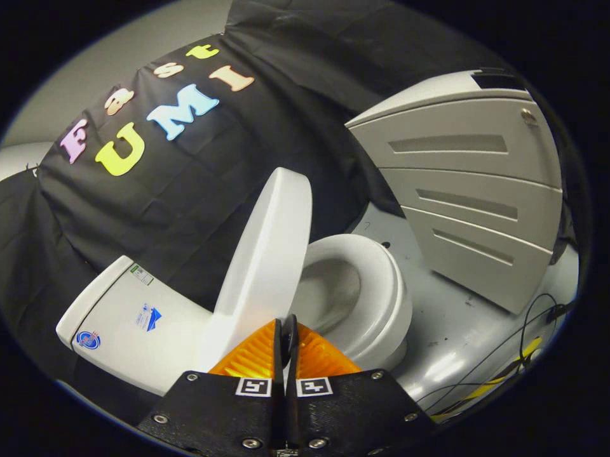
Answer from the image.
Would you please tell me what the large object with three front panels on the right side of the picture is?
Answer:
It is a light grey cabinet with drawers.
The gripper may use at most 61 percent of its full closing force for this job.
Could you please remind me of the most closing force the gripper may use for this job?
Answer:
61 percent of full force
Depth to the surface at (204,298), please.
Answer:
37.9 in.
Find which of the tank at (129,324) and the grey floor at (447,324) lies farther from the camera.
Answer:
The grey floor.
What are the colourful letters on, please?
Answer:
On the black cloth
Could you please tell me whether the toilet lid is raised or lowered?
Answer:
The toilet lid is raised.
